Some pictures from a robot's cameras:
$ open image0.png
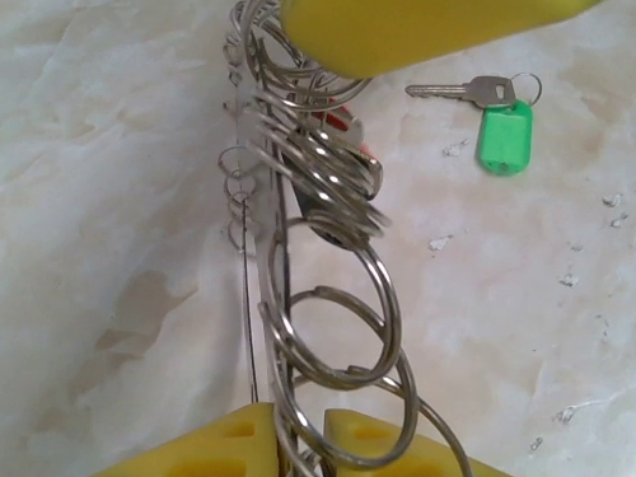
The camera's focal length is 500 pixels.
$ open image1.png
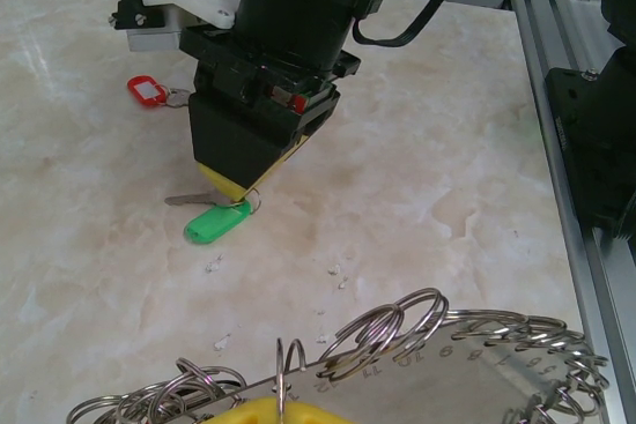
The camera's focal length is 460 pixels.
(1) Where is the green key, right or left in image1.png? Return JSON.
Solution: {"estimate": "left"}
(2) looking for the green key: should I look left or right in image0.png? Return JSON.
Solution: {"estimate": "right"}
